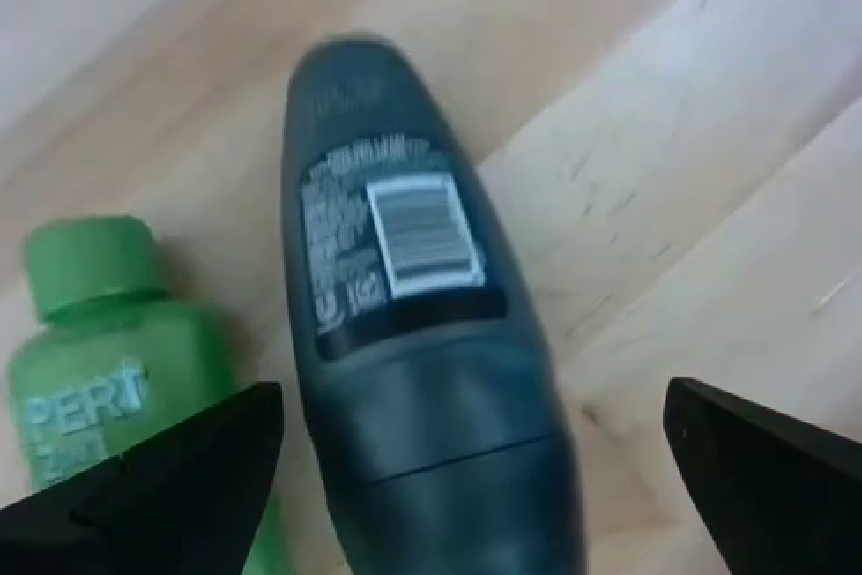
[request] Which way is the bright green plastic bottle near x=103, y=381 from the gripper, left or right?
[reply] left
